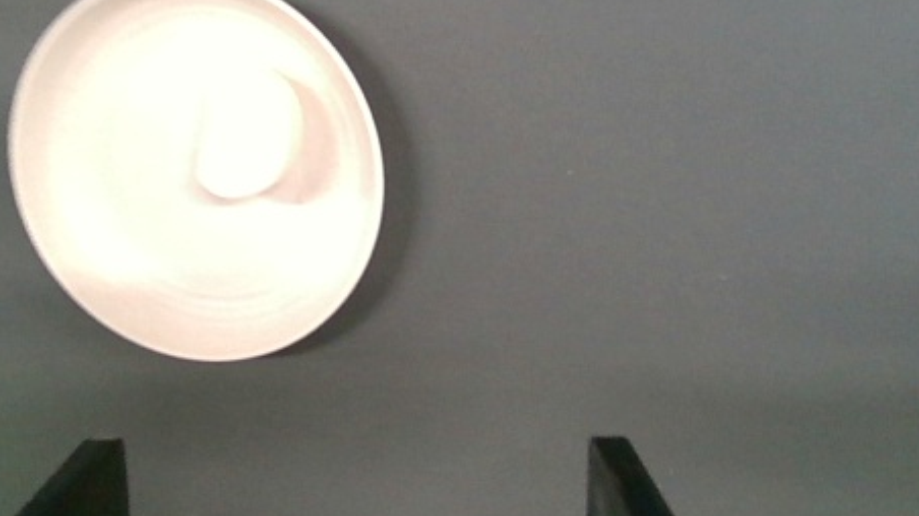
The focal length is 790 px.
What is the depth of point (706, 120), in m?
0.365
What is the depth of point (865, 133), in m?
0.354
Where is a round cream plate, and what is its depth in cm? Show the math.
Pixel: (196, 165)
Edge pixels: (54, 22), (337, 305)
Size in pixels = √((337 - 54)² + (305 - 22)²) = 400 px
Actual size ≈ 19.8 cm
Distance from the camera = focal length × actual size / size in pixels = 790 × 19.8 / 400 = 39.1 cm
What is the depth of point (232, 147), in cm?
36.1
